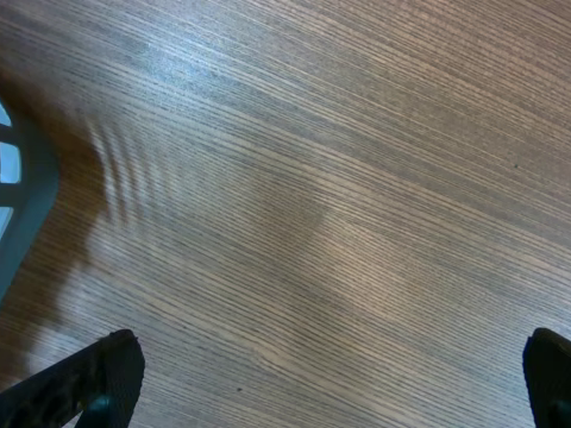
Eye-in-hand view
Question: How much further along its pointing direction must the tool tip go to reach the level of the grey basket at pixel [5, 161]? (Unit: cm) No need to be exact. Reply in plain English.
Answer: The remaining forward travel before the fingers are even with the grey basket is 9 cm.

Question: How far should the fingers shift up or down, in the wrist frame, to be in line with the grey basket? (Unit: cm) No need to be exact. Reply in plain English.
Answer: In the eye-in-hand camera, the up/down gap between the gripper's aim and the grey basket is 2 cm up.

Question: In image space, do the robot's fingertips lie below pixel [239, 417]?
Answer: No.

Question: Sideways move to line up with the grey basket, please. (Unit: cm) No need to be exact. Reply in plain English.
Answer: The left/right gap between the gripper fingers and the grey basket measures 14 cm to the left.

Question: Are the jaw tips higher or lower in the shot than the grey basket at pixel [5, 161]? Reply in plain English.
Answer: The jaw tips are lower in the shot.

